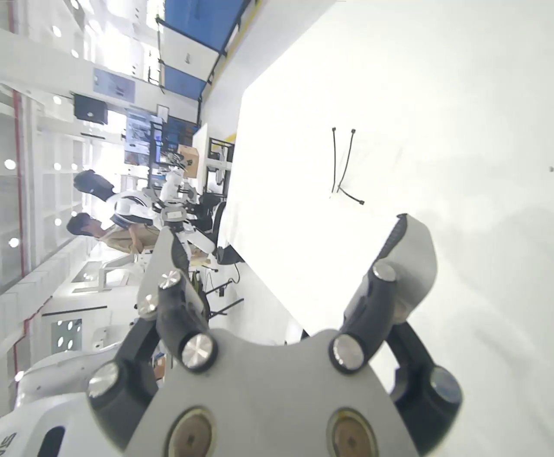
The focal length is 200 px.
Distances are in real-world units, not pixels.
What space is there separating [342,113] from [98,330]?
5.73m

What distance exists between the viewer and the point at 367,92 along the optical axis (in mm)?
275

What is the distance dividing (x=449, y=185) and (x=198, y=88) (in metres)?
5.10

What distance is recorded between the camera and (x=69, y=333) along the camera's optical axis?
3583mm

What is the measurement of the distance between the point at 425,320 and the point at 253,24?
322.0 centimetres

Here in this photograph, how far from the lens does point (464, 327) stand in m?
0.17

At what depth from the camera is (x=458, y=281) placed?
0.591ft

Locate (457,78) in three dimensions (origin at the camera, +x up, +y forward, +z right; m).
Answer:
(0.132, 0.186, 0.162)

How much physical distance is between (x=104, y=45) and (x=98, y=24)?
12.27 inches

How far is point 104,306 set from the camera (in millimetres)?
3837

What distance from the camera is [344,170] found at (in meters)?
0.30

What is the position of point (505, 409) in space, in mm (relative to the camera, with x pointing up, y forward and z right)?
(-151, 147, 168)

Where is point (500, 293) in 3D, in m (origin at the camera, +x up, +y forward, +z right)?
(-0.064, 0.157, 0.172)

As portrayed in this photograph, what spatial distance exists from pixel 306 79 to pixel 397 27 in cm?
20.0

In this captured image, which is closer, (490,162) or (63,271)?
(490,162)

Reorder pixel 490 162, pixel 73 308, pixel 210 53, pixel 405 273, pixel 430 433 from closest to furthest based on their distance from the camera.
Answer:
1. pixel 430 433
2. pixel 405 273
3. pixel 490 162
4. pixel 210 53
5. pixel 73 308

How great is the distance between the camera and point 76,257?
4111mm

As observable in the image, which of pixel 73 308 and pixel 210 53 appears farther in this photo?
pixel 73 308

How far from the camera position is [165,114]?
447.9cm

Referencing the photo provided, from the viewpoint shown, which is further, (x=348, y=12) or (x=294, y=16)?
(x=294, y=16)

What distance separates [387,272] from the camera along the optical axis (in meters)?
0.08

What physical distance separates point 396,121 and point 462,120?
0.07m

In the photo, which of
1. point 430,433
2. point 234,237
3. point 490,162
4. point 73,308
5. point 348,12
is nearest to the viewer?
point 430,433
